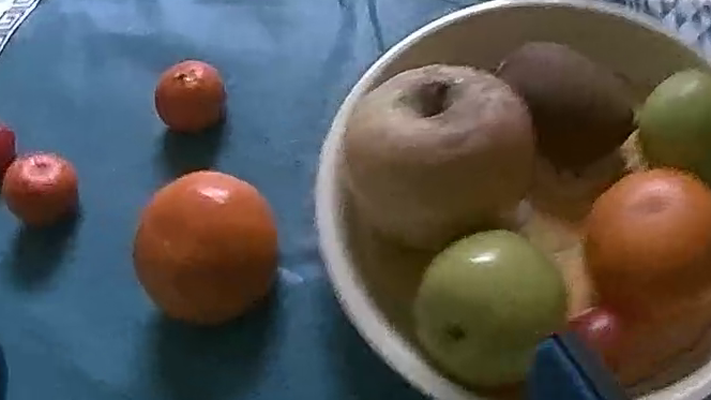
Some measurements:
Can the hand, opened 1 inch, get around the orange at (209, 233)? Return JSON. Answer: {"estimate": false}
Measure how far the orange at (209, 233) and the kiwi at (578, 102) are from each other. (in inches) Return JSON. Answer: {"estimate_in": 6.2}
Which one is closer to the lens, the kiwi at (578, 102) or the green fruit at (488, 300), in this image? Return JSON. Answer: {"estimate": "green fruit"}
